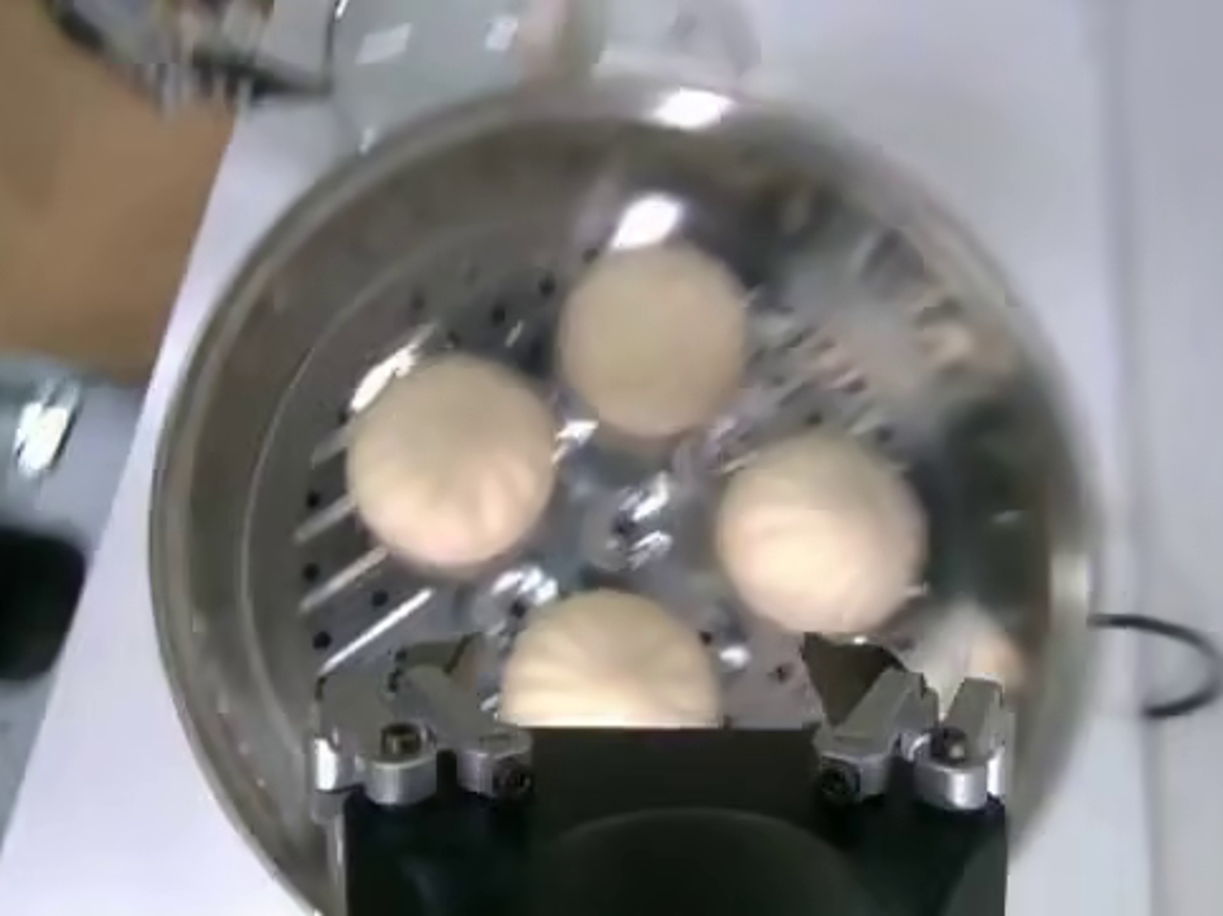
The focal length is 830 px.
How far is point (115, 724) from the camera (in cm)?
41.9
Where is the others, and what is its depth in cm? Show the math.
Location: (655, 338)
Edges: (652, 244), (652, 435)
Span in the image = 435 - 244 = 191 px
Actual span ≈ 7.3 cm
Depth = focal length * actual span / span in the image = 830 * 7.3 / 191 = 31.7 cm
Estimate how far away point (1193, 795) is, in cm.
45.9
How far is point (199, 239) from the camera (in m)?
0.500
